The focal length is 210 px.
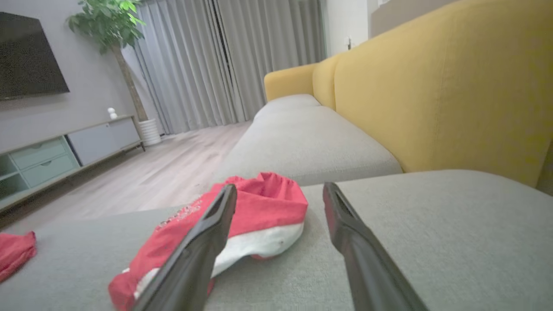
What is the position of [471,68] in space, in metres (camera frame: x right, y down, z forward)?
(0.390, -0.209, 0.407)

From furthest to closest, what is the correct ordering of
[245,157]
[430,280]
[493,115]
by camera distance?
[245,157] → [493,115] → [430,280]

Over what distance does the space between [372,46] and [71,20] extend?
128.77 inches

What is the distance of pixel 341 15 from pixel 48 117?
3023 millimetres

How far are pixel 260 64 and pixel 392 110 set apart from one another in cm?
309.7

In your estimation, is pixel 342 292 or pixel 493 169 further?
pixel 493 169

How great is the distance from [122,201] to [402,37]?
5.707ft

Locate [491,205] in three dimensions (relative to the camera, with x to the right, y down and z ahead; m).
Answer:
(0.302, 0.046, 0.288)

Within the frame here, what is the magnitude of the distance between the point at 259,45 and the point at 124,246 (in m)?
3.499

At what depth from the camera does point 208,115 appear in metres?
3.613

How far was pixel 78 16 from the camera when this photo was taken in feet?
7.406

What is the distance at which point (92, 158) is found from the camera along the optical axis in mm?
2027

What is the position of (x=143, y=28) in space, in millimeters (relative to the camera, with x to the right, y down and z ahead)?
(-2021, -2190, 3130)

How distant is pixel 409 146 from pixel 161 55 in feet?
12.746

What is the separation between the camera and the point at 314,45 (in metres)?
3.142

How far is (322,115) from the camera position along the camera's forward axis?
1.135 m

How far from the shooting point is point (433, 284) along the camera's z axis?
0.194 metres

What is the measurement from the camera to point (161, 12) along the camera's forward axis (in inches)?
120.12

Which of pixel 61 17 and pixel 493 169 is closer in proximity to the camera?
pixel 493 169

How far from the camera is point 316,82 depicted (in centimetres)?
209.7

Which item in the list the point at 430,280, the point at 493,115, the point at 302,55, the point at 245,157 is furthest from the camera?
the point at 302,55

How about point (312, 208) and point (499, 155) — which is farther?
point (499, 155)

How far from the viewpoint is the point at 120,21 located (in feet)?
8.091
